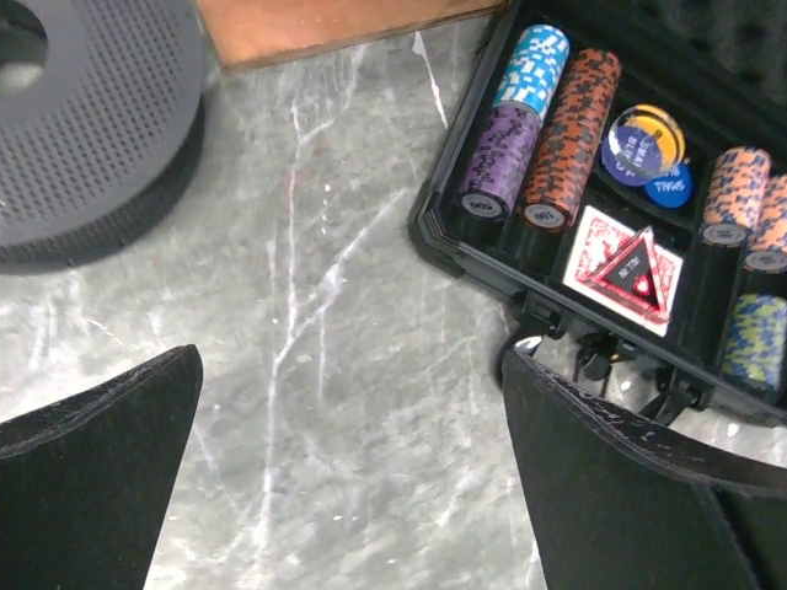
If I wanted my jaws lined up with the dark round perforated spool at (19, 171), how far would I slide sideways? No need to be exact. Don't use digits.
Sixteen centimetres to the left.
Tell me whether the case at (769, 70) is left or right of the end effector.
Right.
What's the z-distance of the triangle at (624, 279) from the camera? No need to be exact. Don't use digits.
Thirty-seven centimetres.
What is the forward (approach-axis) distance from the jaw tips to the dark round perforated spool at (19, 171)? No need to be exact. Don't use digits.
Twelve centimetres.
To grab the triangle at (624, 279), do I steer left or right?
Right.
